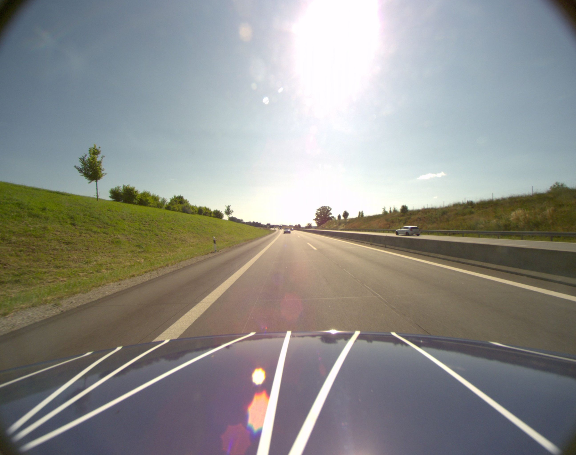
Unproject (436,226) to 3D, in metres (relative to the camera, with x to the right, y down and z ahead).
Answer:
(25.60, -0.20, 34.86)

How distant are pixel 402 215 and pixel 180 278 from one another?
5737cm

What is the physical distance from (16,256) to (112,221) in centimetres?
692

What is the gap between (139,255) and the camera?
40.9 feet

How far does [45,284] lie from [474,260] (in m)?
15.0

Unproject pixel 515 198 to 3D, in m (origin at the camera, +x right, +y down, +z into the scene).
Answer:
(31.83, -4.02, 28.21)

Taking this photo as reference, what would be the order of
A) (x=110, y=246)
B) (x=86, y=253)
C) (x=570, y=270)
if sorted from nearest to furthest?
(x=570, y=270), (x=86, y=253), (x=110, y=246)

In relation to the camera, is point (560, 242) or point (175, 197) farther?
point (175, 197)

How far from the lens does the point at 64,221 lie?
11085mm

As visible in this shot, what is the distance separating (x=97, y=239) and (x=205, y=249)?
793 centimetres

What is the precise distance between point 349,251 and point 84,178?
932 inches

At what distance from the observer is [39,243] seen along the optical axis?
8.85 metres

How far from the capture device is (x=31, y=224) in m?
9.53

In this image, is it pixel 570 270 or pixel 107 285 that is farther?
pixel 107 285

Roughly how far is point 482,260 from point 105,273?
49.0 ft

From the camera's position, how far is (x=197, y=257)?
1256cm

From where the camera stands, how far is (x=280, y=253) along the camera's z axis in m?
12.8

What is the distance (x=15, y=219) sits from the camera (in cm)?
922

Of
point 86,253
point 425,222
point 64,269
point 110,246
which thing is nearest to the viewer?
point 64,269

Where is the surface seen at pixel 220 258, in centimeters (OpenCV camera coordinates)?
(-394, 179, 1177)

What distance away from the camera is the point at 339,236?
25.8m

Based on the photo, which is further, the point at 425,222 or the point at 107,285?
the point at 425,222

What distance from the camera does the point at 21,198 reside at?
1128cm
